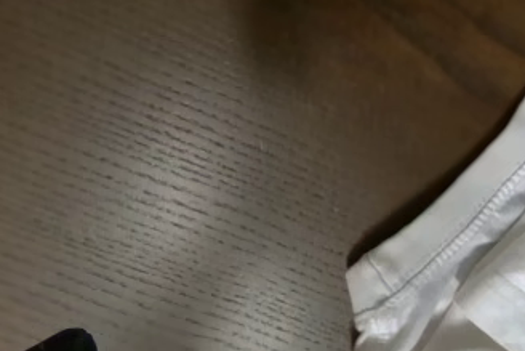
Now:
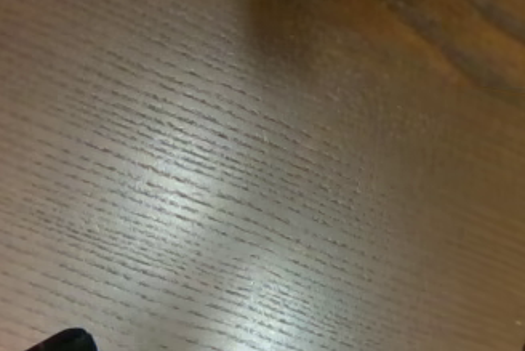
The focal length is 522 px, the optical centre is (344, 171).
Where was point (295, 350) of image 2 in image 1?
out of view
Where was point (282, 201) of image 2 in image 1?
[278, 209]
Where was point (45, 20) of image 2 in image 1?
[43, 30]
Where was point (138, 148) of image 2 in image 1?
[135, 156]
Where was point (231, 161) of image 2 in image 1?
[227, 169]
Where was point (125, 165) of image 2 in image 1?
[122, 174]
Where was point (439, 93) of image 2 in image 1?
[434, 102]
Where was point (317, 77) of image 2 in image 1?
[313, 87]
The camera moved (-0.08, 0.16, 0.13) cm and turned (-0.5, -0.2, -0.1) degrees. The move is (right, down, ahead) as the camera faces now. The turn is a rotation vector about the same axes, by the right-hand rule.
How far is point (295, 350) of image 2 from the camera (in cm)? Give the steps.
Same point in image 1: out of view, so can't triangulate
Depth: about 22.0 cm
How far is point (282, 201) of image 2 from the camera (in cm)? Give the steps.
Same point in image 1: (278, 209)
Lens distortion: small
Without the rotation = (278, 209) rotated by (0.5, 0.2, 0.1) degrees = (280, 204)
Disparity in y = 204 - 201 = 3 px, too small to triangulate
Depth: about 19.6 cm
